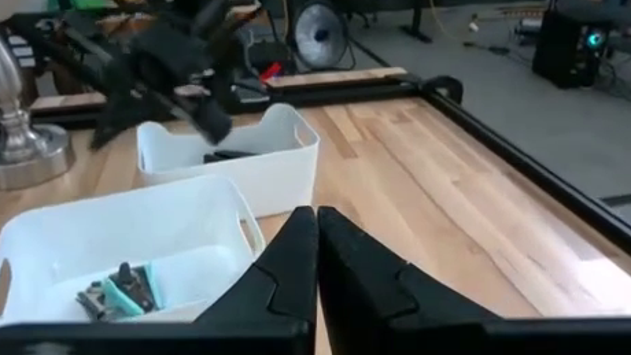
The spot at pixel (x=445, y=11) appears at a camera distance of 4994 millimeters.
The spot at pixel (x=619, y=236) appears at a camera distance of 462 millimeters.
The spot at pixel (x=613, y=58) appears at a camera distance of 3441 millimeters.
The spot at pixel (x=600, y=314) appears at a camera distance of 387 millimeters.
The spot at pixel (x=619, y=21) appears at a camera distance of 3077 millimeters.
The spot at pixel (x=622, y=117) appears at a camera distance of 2842 millimeters.
